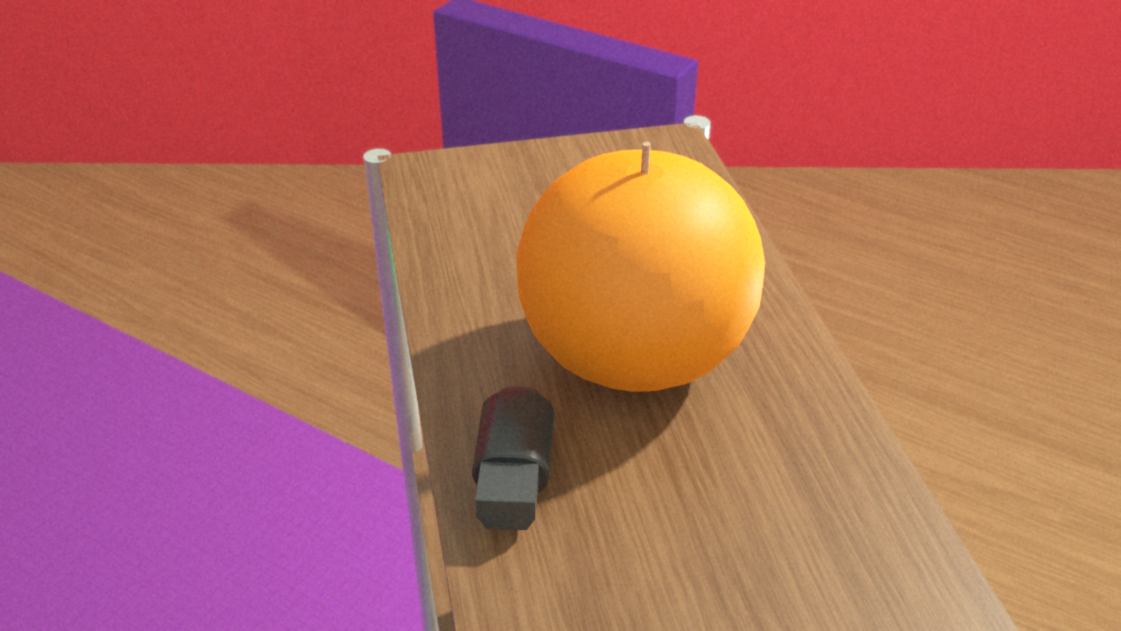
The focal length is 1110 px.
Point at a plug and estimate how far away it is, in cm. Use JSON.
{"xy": [512, 457], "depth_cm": 33.1}
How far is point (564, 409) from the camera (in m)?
0.372
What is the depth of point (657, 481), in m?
0.347
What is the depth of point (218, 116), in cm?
328.2
